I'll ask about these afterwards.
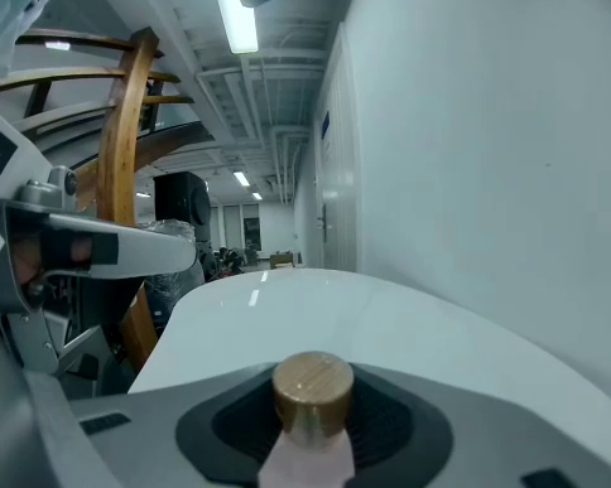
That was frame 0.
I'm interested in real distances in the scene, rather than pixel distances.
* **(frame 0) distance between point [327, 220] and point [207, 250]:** 1.49 m.
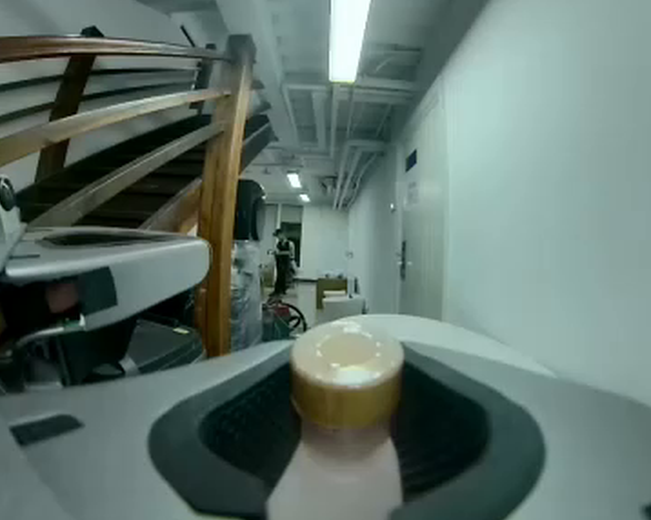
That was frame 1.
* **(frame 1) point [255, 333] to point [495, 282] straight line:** 1.58 m.
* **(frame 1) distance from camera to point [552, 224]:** 0.60 m.
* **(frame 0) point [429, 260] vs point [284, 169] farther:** Point [284, 169].
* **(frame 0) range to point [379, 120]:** 0.58 m.
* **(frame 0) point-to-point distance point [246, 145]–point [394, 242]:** 2.57 m.
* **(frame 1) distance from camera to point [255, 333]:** 1.94 m.
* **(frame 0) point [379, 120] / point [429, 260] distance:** 0.50 m.
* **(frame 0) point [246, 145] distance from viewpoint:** 2.47 m.
